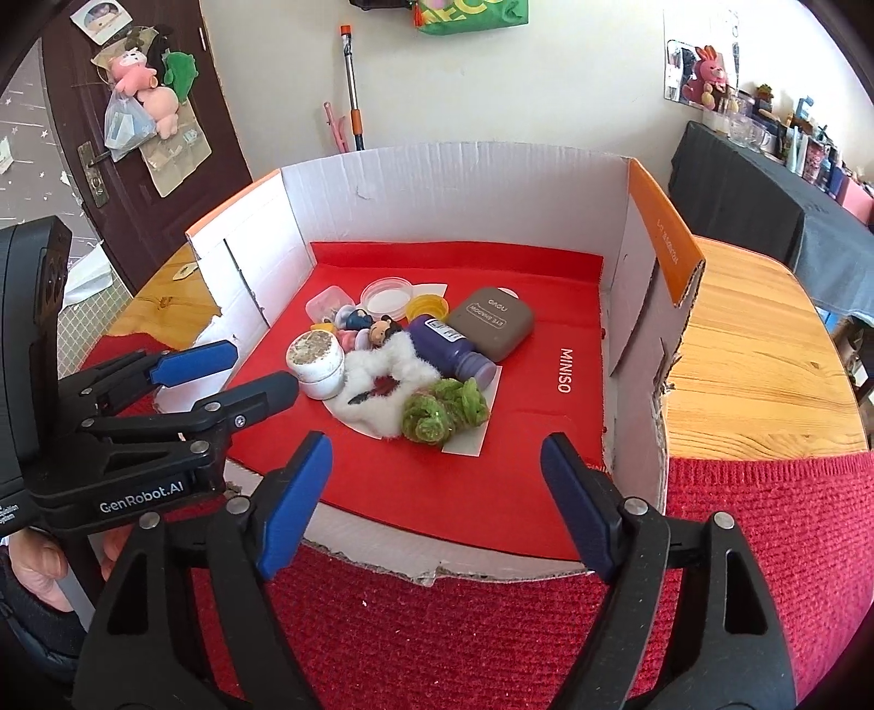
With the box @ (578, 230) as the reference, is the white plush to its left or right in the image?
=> left
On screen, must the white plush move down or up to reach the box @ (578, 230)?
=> up
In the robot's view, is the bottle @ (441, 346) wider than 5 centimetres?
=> no
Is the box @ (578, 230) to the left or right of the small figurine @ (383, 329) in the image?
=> right
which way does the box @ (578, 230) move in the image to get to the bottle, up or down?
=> down
